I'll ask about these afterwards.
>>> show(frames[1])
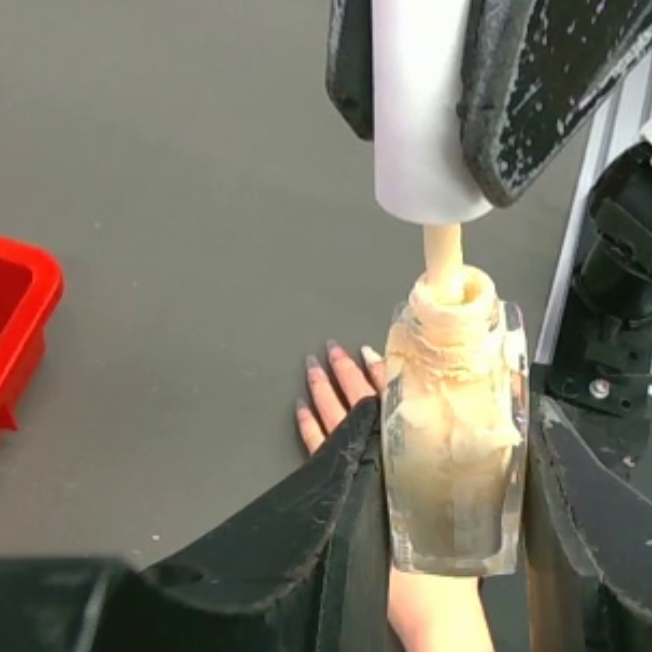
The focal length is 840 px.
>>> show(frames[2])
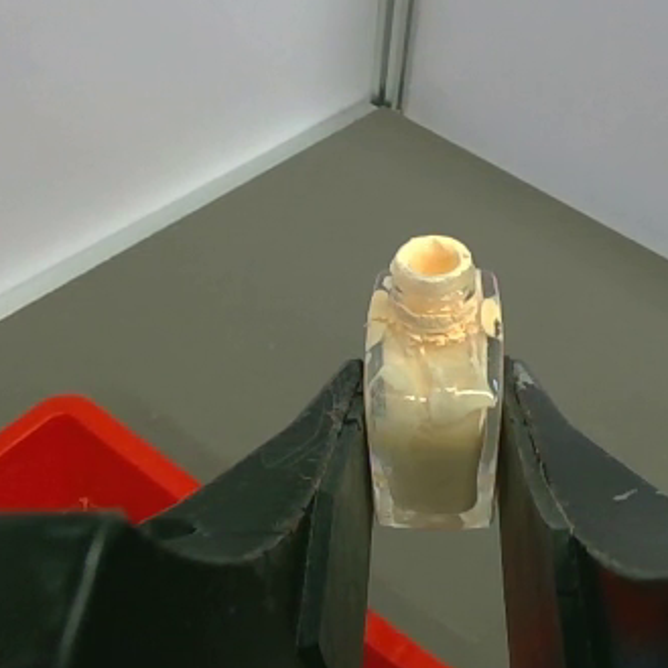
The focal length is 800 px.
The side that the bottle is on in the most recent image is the right.
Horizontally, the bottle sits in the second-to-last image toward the right.
